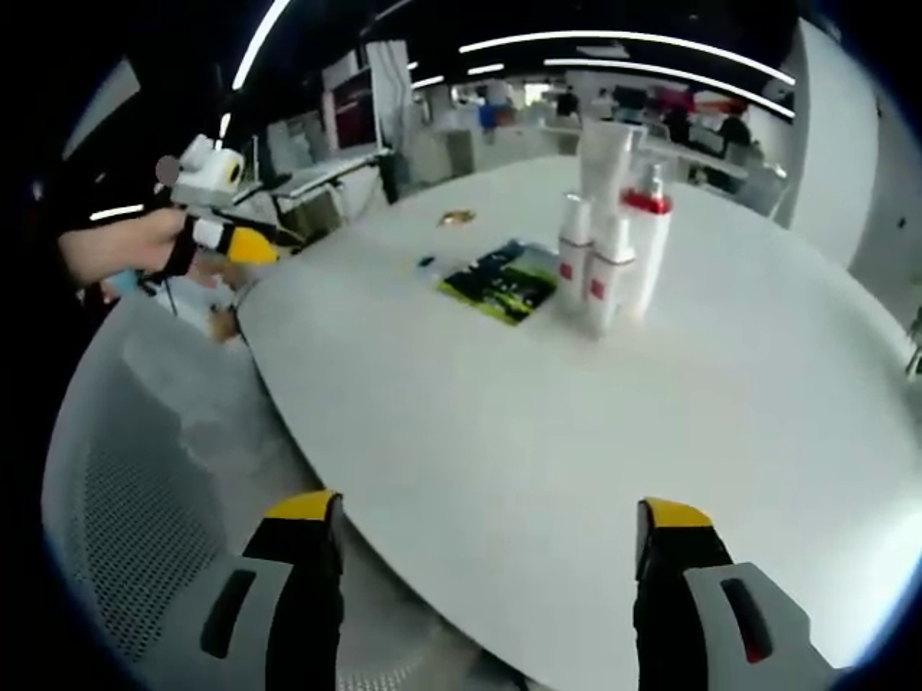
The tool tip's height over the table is 2.4 inches.
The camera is 7.6 inches above the table.
